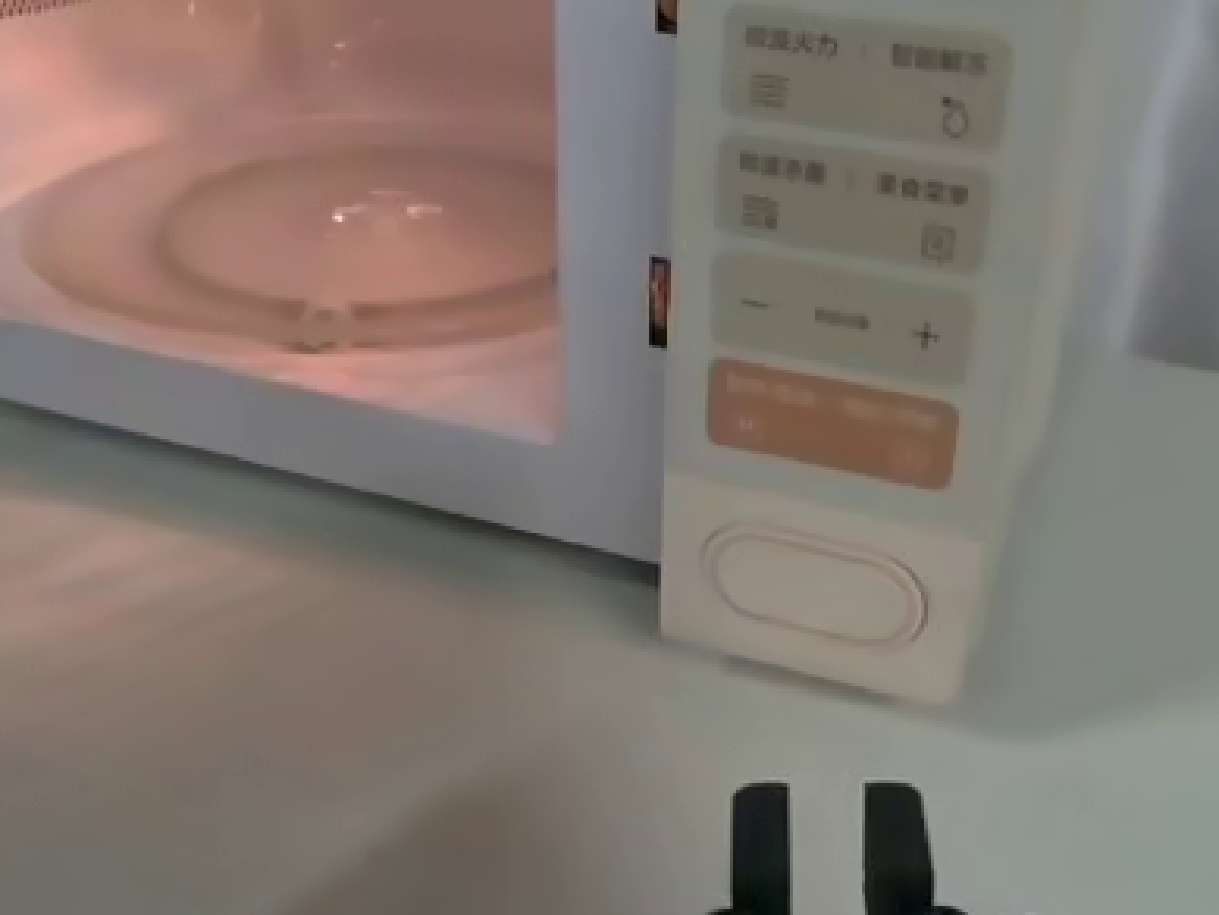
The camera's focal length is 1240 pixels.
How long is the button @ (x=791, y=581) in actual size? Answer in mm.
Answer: 56 mm
